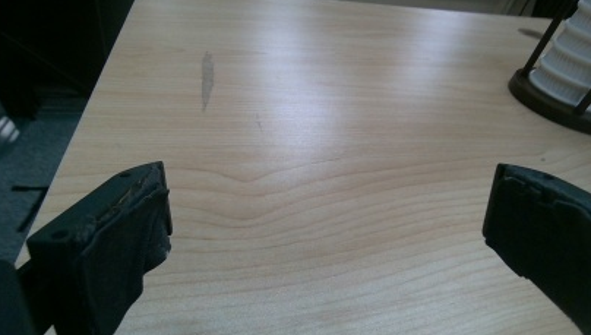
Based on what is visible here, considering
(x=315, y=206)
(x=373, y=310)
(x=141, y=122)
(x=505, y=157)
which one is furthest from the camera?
(x=505, y=157)

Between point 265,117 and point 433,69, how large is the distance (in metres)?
0.20

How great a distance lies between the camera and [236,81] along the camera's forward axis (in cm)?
24.6

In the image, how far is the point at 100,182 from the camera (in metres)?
0.15

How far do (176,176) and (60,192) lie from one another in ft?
0.17

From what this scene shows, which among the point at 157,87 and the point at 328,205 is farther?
the point at 157,87

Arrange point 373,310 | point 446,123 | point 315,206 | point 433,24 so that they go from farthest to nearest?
point 433,24 > point 446,123 > point 315,206 > point 373,310

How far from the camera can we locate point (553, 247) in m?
0.07

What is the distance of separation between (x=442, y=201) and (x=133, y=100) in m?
0.20

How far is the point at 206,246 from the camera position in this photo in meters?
0.14

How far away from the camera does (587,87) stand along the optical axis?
0.837 ft

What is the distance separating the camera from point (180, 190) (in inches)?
6.21

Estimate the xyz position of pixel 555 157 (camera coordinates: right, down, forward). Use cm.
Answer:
(18.9, -0.7, 23.0)

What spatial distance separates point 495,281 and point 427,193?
0.06m

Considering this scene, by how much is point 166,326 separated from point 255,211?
0.203ft

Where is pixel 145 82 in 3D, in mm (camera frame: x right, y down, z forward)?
(-107, -61, 226)

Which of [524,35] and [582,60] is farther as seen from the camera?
[524,35]

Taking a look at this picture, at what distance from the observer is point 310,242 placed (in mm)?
146

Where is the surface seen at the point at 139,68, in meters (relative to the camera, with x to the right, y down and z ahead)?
(-0.118, -0.076, 0.240)

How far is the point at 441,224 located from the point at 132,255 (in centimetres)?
14.8

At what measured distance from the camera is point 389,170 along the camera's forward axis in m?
0.19

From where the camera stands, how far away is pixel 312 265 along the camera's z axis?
0.14 m

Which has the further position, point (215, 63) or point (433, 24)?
point (433, 24)
